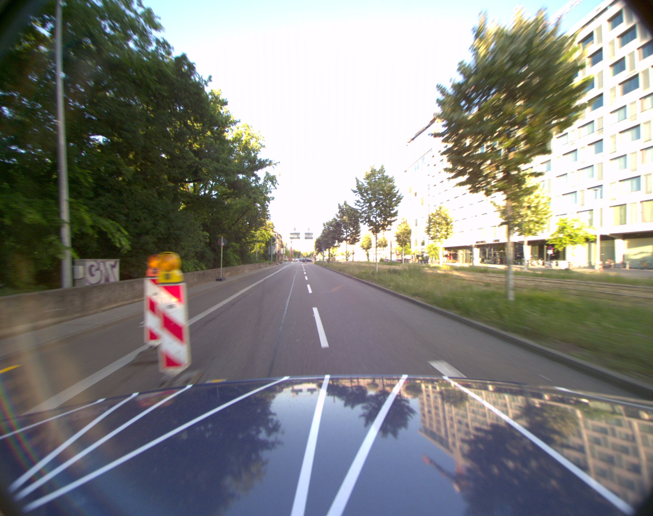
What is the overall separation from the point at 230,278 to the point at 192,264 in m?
5.43

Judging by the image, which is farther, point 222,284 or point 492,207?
point 222,284

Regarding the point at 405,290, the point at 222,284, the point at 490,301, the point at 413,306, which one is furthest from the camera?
the point at 222,284

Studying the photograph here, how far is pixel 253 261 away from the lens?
28589 millimetres

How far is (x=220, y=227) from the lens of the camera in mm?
19620

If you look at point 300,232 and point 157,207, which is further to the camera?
point 300,232

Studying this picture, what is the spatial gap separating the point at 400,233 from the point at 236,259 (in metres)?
25.2

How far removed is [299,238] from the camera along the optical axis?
4980cm

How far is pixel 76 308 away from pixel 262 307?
15.1 ft

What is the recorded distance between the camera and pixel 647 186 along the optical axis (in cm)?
2442

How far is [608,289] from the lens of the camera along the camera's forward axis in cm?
944

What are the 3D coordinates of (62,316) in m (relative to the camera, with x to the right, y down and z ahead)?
(-6.30, 1.32, 5.44)

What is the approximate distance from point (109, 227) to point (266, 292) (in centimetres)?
623

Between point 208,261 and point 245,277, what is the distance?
4.31m

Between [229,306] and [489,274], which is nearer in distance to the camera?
[229,306]

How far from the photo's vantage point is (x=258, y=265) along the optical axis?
98.7ft

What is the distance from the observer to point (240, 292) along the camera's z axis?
37.0ft

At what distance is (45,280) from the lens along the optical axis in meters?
8.55

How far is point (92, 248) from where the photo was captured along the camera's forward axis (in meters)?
7.71

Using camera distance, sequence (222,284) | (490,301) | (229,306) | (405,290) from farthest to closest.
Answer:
(222,284)
(405,290)
(229,306)
(490,301)

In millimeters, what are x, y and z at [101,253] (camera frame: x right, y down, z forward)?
(-8567, -262, 8663)

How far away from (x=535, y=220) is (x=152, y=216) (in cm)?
2213

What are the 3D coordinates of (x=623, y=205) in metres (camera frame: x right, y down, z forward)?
(33.80, -6.26, 26.16)
